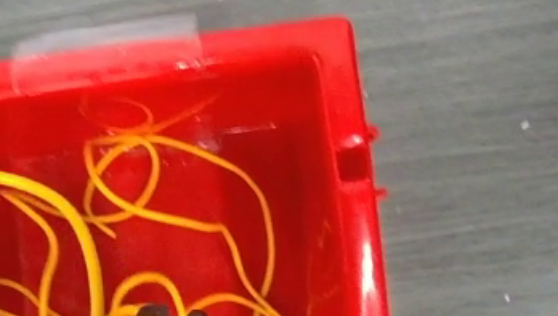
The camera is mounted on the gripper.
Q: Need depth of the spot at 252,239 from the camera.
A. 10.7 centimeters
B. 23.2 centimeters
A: B.
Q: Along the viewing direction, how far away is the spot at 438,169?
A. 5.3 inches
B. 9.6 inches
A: B.
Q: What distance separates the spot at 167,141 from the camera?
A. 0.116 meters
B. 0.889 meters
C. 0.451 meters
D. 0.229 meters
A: D.
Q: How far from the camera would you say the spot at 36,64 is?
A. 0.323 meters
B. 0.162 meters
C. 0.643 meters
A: B.
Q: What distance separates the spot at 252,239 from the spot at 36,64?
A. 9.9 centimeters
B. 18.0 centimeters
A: A.
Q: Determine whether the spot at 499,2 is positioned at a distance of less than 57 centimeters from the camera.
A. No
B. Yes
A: B.
